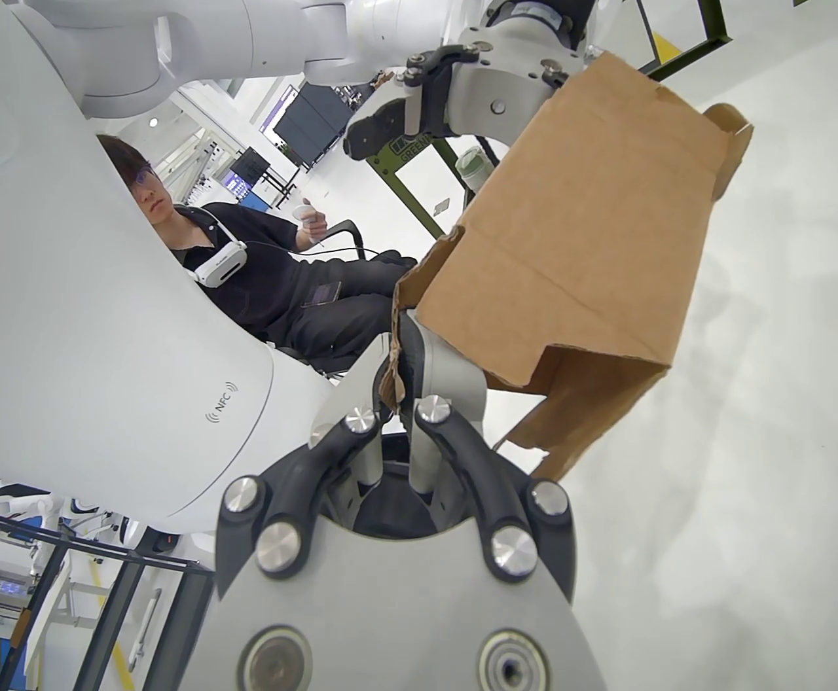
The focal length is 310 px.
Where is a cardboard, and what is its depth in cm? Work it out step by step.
Pixel: (563, 279)
Endpoints: (491, 175), (682, 329)
Size in pixels = sqrt((682 - 491)^2 + (329 - 175)^2) = 245 px
True size: about 8.4 cm
Distance from the camera = focal length * true size / size in pixels = 310 * 8.4 / 245 = 10.6 cm
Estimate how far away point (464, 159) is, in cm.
82.2
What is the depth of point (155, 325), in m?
0.248
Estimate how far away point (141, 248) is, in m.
0.248
